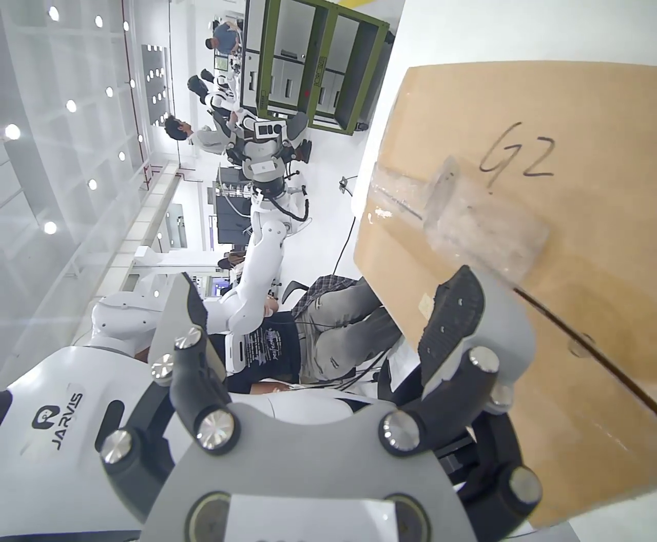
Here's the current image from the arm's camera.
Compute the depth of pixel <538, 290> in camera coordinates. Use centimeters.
Roughly 13.4 cm from the viewpoint.
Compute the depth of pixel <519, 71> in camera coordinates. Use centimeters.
Roughly 13.5 cm from the viewpoint.
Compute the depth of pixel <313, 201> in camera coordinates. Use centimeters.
Roughly 281.6 cm from the viewpoint.
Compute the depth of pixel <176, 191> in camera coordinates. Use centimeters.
Roughly 575.3 cm from the viewpoint.
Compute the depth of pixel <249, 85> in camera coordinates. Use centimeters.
Roughly 160.9 cm from the viewpoint.
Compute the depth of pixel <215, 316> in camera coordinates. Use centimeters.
Roughly 60.4 cm from the viewpoint.
